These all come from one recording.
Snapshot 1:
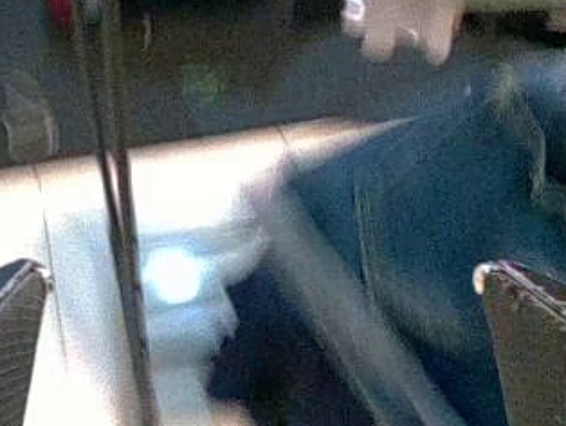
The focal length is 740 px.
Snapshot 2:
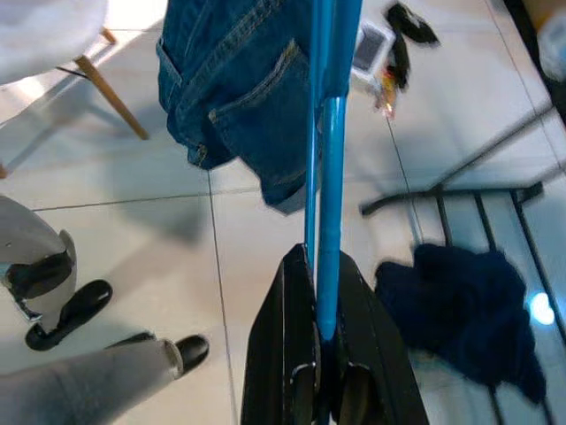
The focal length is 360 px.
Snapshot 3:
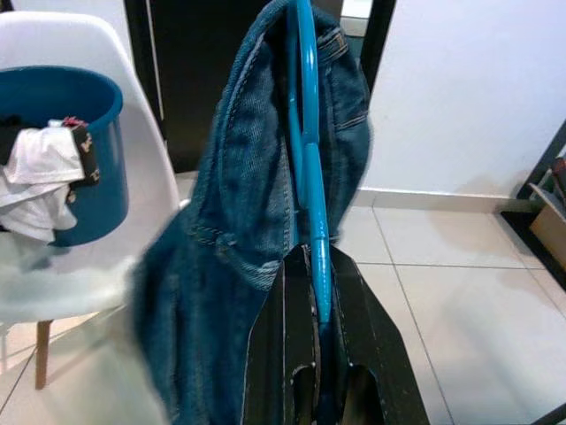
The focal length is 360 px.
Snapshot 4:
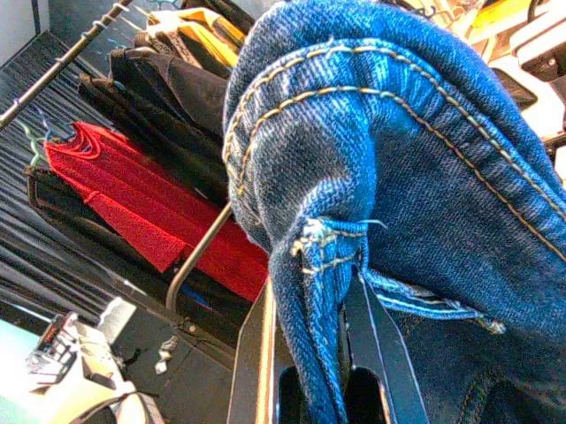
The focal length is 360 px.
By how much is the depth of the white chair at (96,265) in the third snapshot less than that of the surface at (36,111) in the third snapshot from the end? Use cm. 17 cm
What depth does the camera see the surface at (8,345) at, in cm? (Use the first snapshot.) 9 cm
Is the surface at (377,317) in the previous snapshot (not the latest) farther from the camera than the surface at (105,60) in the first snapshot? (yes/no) no
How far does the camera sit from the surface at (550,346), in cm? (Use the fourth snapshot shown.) 12 cm
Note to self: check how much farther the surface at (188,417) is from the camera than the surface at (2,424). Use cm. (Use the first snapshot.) 94 cm
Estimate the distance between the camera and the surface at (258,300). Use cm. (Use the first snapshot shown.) 97 cm
